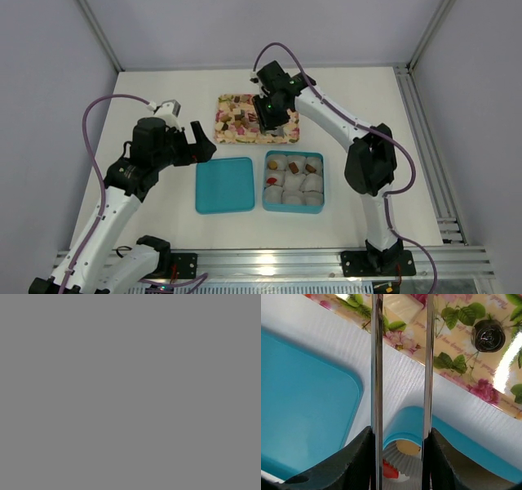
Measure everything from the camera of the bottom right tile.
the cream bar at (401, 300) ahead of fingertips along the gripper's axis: 11.7cm.
